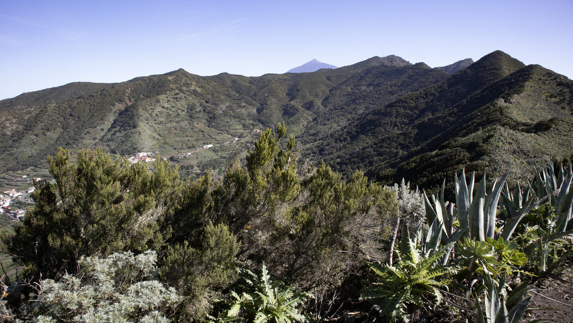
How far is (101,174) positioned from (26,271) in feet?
5.97

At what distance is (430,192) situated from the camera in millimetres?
14148

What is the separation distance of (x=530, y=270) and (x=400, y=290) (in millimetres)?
1726

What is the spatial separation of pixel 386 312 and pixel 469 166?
21578 millimetres

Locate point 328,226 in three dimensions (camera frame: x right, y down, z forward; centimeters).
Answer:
(87, 134, 511)

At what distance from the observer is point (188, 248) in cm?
475

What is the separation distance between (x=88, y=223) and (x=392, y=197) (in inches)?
255

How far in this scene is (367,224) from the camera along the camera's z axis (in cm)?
539

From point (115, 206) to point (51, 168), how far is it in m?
1.24

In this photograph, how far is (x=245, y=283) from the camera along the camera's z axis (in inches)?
174

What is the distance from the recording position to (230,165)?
20.8ft

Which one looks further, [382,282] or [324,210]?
[324,210]

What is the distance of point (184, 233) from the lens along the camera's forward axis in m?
5.60

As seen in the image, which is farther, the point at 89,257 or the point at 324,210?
the point at 324,210

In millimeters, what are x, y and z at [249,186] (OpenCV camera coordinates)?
(-798, 548, 5340)

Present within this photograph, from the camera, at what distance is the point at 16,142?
76.4m

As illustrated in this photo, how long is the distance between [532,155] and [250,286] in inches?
933

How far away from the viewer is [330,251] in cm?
467

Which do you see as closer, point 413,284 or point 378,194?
point 413,284

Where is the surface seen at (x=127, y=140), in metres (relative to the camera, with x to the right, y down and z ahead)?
(-51.33, -6.75, 79.56)

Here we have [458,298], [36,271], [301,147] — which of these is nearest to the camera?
[458,298]

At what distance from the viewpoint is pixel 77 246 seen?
4297 mm

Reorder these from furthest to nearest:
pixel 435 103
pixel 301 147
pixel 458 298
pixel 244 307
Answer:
pixel 435 103 > pixel 301 147 > pixel 244 307 > pixel 458 298
